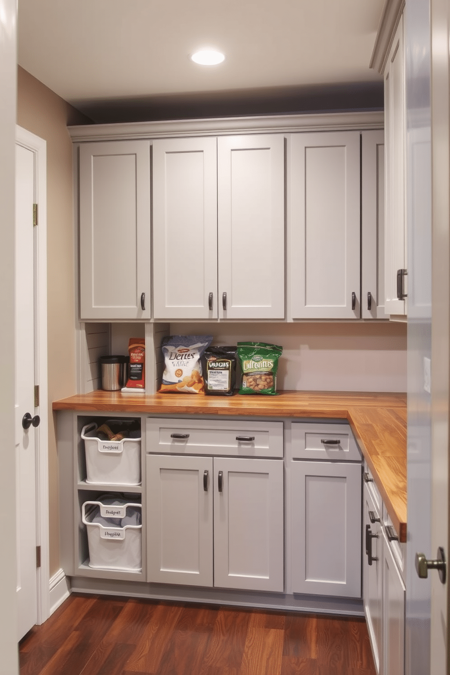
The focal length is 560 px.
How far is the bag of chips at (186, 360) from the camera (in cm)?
316.2
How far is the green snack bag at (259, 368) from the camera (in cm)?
308.0
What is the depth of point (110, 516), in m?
2.93
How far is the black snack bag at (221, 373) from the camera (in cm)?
309.2
